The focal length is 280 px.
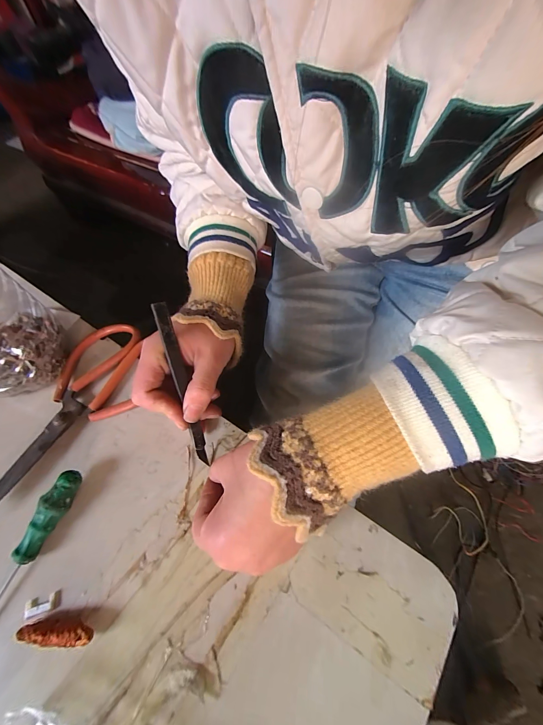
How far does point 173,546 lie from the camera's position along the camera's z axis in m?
0.227

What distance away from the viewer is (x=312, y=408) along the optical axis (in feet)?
1.141

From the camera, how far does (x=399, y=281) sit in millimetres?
390

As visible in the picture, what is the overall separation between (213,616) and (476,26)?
1.099ft

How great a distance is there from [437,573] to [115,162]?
1.843m

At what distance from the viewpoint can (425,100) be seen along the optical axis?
115 mm

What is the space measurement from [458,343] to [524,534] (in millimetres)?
721

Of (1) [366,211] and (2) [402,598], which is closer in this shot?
(1) [366,211]

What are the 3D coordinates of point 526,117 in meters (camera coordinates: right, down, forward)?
(0.092, -0.089, 0.102)

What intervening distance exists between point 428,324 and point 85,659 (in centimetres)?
32.1

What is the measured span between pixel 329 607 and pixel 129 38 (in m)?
0.394

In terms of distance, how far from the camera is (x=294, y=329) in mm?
389

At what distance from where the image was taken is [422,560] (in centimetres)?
22.0

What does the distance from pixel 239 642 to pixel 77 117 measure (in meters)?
1.187

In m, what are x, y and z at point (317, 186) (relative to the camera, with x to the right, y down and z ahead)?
(0.029, -0.110, 0.176)

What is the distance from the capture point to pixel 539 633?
0.521 m

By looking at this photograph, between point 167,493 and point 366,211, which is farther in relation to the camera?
point 167,493

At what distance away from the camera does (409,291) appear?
37.7 cm

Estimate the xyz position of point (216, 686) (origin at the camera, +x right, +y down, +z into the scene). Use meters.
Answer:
(-0.037, 0.218, 0.189)

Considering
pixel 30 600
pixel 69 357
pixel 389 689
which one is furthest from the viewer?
pixel 69 357

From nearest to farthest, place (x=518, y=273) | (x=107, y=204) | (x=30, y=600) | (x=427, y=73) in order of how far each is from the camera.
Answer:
1. (x=427, y=73)
2. (x=518, y=273)
3. (x=30, y=600)
4. (x=107, y=204)

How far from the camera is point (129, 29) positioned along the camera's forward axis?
16.2 centimetres

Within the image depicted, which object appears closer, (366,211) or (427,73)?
(427,73)
